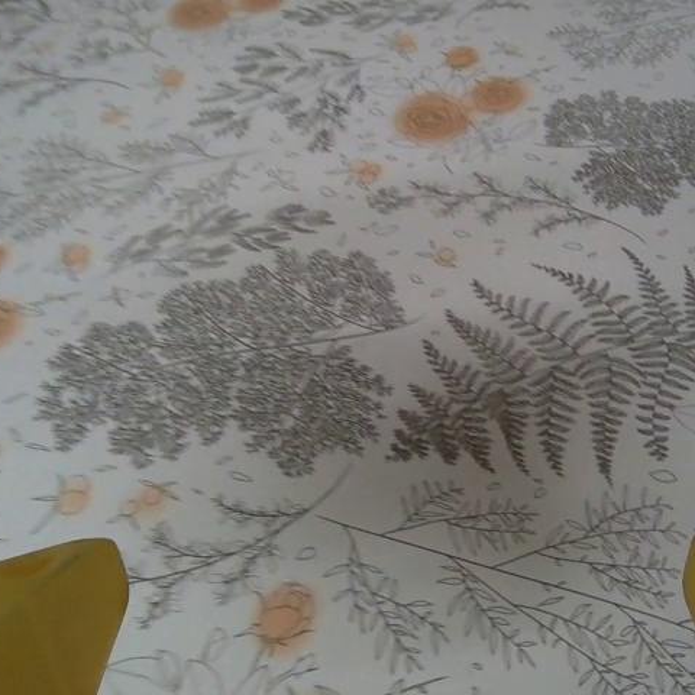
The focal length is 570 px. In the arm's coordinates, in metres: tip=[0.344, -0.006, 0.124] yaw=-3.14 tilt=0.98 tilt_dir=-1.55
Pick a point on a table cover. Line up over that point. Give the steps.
Table cover: pixel (397, 314)
Going straight down, the gripper lands at: (416, 624)
Offset right in the image ≈ -0.005 m
Offset up in the image ≈ 0.122 m
Image right, in the arm's axes = (cos(yaw), sin(yaw)) = (cos(-3.14), sin(-3.14)) = (-1.000, -0.002)
Image up, in the arm's axes = (-sin(yaw), cos(yaw)) = (0.002, -1.000)
Move = offset right × image right + offset up × image up = -0.005 × (-1.000, -0.002) + 0.122 × (0.002, -1.000) = (0.005, -0.122) m
Goal = tip + move = (0.344, -0.006) + (0.005, -0.122) = (0.349, -0.128) m
Length of the move = √(0.005² + (-0.122)²) = 0.122 m
Lined up before the move (within 0.02 m)? 0.122 ≥ 0.02, so no
